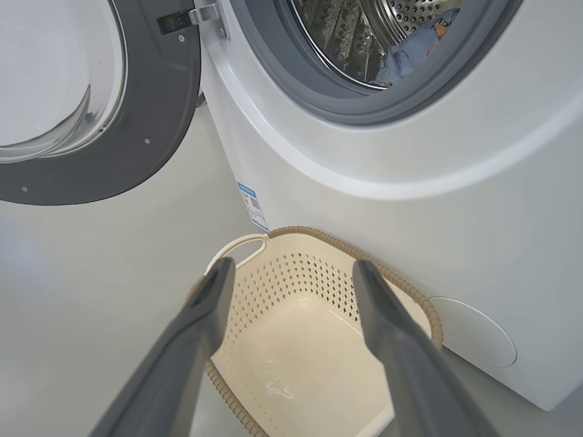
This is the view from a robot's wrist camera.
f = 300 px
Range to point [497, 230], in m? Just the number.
0.230
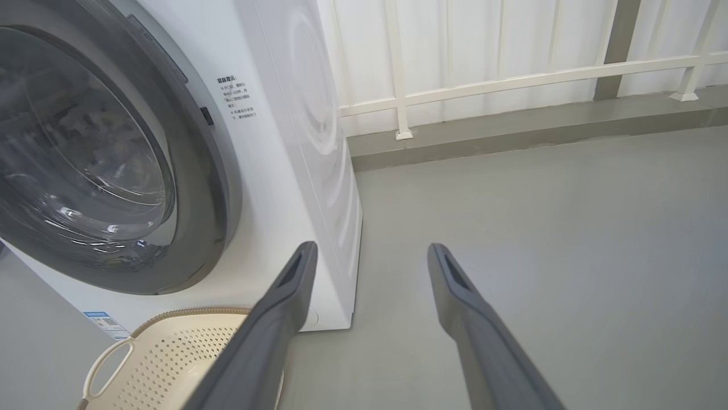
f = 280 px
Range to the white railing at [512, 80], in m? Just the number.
0.995
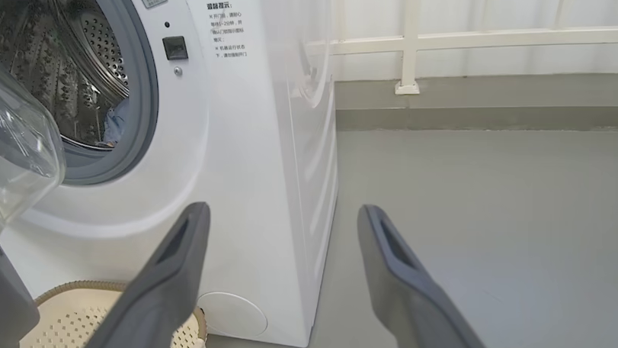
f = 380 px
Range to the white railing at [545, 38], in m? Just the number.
0.985
